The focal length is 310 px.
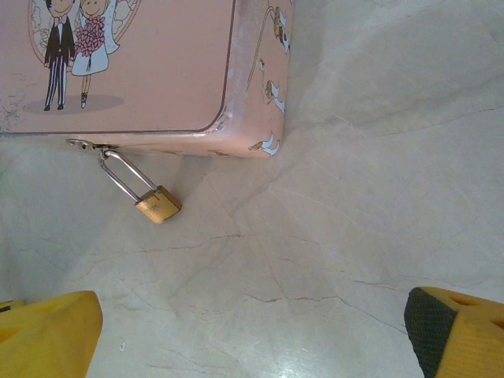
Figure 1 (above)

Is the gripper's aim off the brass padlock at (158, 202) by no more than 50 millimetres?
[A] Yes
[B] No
B
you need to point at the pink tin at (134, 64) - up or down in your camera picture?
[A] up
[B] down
A
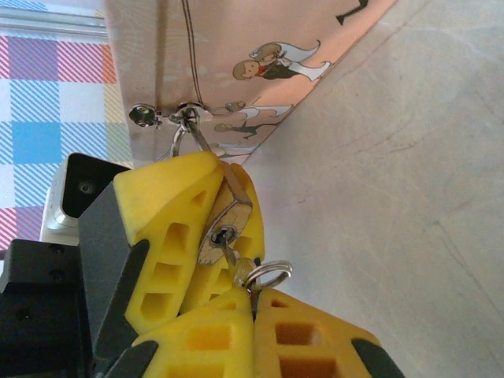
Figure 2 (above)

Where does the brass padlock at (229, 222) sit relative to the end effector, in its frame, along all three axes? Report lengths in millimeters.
Left by 8 millimetres, then up by 16 millimetres, then forward by 23 millimetres.
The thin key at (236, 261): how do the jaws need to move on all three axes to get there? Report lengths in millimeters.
Left by 6 millimetres, then up by 2 millimetres, then forward by 19 millimetres.
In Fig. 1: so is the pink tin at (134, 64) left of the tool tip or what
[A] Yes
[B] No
A
